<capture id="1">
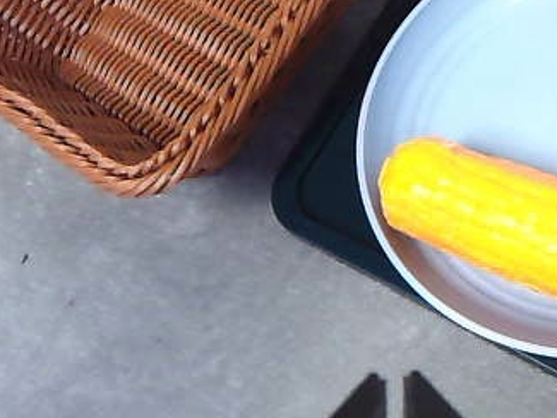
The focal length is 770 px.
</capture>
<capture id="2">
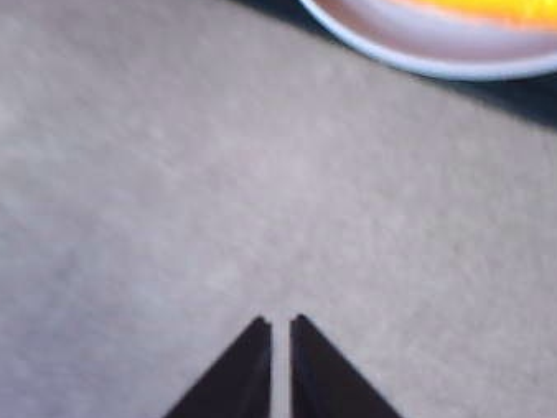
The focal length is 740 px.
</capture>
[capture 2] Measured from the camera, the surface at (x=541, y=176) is 28 centimeters away.
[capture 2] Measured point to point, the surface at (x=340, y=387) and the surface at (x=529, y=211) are 21 centimeters apart.
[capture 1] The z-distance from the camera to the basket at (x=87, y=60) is 45 centimeters.
